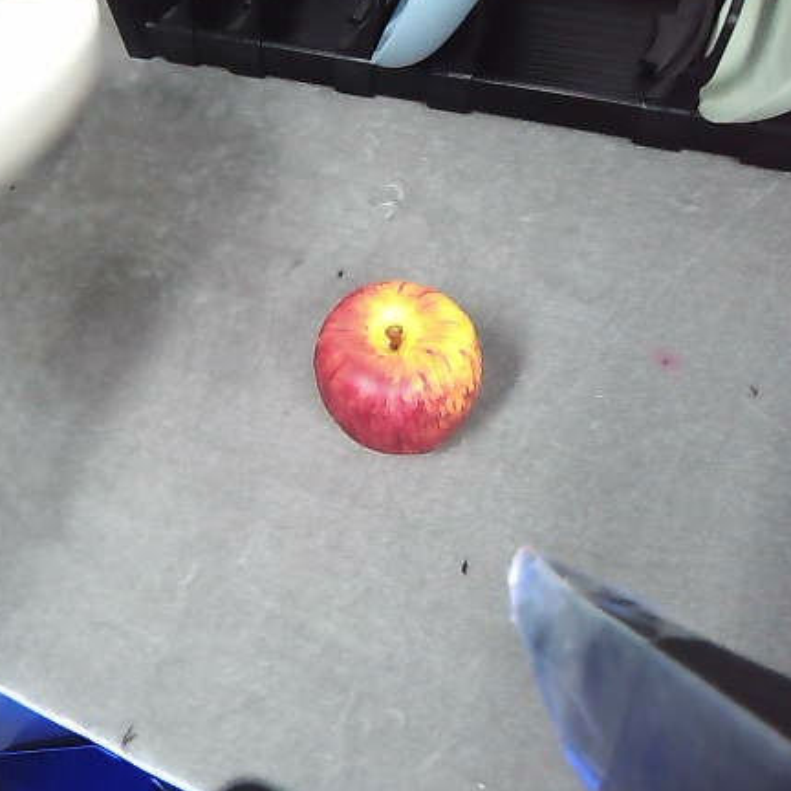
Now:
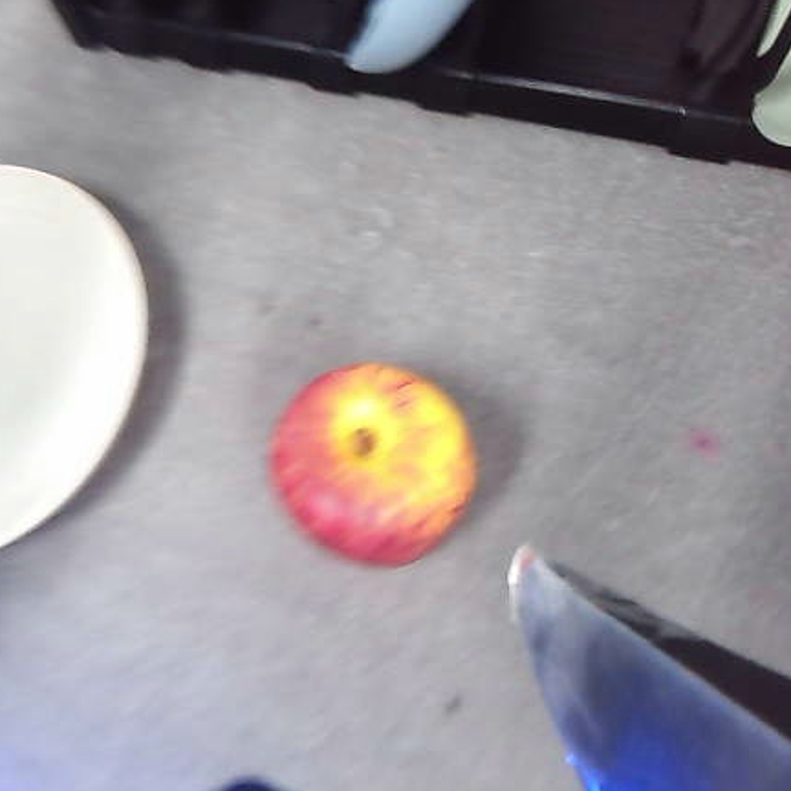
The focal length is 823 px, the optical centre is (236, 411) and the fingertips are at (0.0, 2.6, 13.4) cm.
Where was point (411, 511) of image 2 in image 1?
[433, 388]
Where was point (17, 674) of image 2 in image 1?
[85, 555]
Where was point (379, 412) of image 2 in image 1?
[407, 312]
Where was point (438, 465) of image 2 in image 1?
[455, 351]
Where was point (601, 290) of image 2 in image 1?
[580, 246]
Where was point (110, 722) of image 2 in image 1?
[168, 591]
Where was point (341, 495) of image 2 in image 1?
[375, 375]
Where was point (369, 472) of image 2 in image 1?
[398, 357]
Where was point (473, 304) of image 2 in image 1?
[474, 258]
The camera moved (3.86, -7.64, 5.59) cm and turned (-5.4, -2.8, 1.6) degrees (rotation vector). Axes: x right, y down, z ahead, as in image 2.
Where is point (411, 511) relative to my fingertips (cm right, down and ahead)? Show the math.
Match in image 1: (433, 388)
Lens distortion: small
Without the rotation = (433, 388) rotated by (5.4, 2.8, -1.6) degrees = (476, 303)
Shift in y = 303 - 511 = -208 px
Pixels from centre = 303 - 411 = -108 px
Depth = (focal length * move down - pixels from centre * move ahead) / shift = (823 * (-7.64) - (-108) * 5.59) / (-208) = (-6287.72 - (-603.72)) / (-208) = -5684 / (-208) = 27.3 cm
Right of the camera = (x - centre x) * depth / focal length = (411 - 236) * 27.3 / 823 = 5.8 cm
Down from the camera = (y - centre y) * depth / focal length = (511 - 411) * 27.3 / 823 = 3.3 cm
Offset = (right, down, depth) - fingertips = (5.8, 3.3, 27.3) - (0.0, 2.6, 13.4) = (5.8, 0.7, 13.9) cm
Between the fingers? no
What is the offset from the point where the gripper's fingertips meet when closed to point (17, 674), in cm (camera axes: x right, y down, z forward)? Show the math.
Match in image 1: (85, 555)
Lens distortion: small
Without the rotation = (85, 555) rotated by (5.4, 2.8, -1.6) degrees = (131, 479)
Shift in y = 479 - 674 = -195 px
Pixels from centre = 479 - 411 = 68 px
Depth = (focal length * move down - pixels from centre * move ahead) / shift = (823 * (-7.64) - 68 * 5.59) / (-195) = (-6287.72 - 380.12) / (-195) = -6667.84 / (-195) = 34.2 cm
Right of the camera = (x - centre x) * depth / focal length = (17 - 236) * 34.2 / 823 = -9.1 cm
Down from the camera = (y - centre y) * depth / focal length = (674 - 411) * 34.2 / 823 = 10.9 cm
Offset = (right, down, depth) - fingertips = (-9.1, 10.9, 34.2) - (0.0, 2.6, 13.4) = (-9.1, 8.3, 20.8) cm
Between the fingers? no
